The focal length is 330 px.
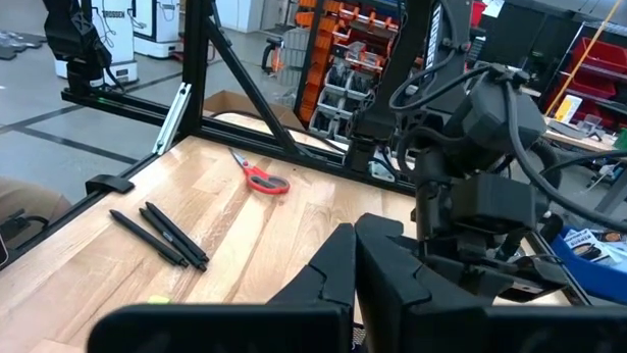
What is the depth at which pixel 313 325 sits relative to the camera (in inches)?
1.37

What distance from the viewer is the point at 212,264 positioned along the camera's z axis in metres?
0.406

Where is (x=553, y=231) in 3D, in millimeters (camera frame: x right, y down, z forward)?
(503, 114, 676)

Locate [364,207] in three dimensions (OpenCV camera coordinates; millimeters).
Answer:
(94, 57, 604)

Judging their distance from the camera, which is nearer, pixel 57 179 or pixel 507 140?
pixel 507 140

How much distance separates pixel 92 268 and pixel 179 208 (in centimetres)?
14.1

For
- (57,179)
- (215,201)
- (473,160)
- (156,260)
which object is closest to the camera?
(473,160)

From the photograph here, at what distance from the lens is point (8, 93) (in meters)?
2.409

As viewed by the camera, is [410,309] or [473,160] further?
[473,160]

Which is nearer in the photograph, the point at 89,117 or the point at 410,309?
the point at 410,309

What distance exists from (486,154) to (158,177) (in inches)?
18.80

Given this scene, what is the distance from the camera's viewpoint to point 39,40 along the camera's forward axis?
11.140ft

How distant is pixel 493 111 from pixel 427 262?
12.6 cm

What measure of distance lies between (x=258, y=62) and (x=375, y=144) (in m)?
3.493

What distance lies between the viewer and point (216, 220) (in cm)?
47.9

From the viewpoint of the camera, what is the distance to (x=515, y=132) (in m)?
0.236

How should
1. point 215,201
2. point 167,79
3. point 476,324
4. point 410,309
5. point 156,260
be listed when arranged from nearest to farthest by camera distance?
point 476,324, point 410,309, point 156,260, point 215,201, point 167,79

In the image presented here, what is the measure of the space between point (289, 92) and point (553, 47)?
2924 millimetres

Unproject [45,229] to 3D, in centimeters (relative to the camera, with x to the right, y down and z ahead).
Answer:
(-31.7, 6.2, 39.1)

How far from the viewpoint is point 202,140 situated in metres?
0.683

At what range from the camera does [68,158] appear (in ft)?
6.259

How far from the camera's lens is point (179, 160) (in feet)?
1.954

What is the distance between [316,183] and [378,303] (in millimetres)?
568
